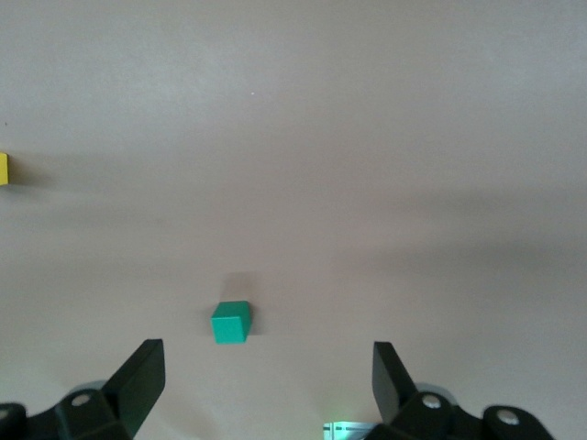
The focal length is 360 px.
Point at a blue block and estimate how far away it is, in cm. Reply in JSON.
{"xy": [231, 316], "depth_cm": 55.5}
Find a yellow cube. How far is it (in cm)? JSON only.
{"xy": [3, 155], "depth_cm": 54.7}
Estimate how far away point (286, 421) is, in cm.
66.4
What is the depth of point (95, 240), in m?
0.583
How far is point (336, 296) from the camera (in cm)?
58.1
